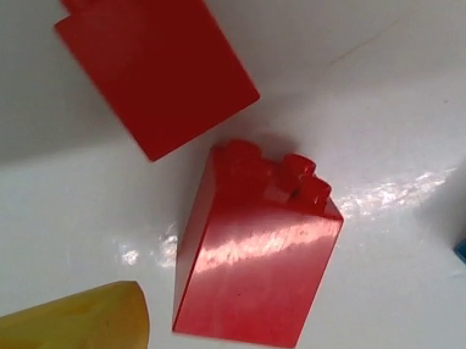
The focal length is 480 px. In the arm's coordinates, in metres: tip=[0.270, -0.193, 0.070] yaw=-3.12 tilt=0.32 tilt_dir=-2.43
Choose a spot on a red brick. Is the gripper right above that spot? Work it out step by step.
Red brick: pixel (255, 244)
Going straight down, the gripper lands at: (289, 252)
Offset right in the image ≈ -0.008 m
Offset up in the image ≈ 0.003 m
Image right, in the arm's axes = (cos(yaw), sin(yaw)) = (cos(-3.12), sin(-3.12)) = (-1.000, -0.022)
Image up, in the arm's axes = (-sin(yaw), cos(yaw)) = (0.022, -1.000)
Move = offset right · image right + offset up · image up = -0.008 · (-1.000, -0.022) + 0.003 · (0.022, -1.000) = (0.008, -0.003) m
Target = tip + move = (0.270, -0.193) + (0.008, -0.003) = (0.278, -0.196) m
Distance to move = √(0.008² + (-0.003)²) = 0.009 m
Lined up (within 0.02 m)? 0.009 < 0.02, so yes
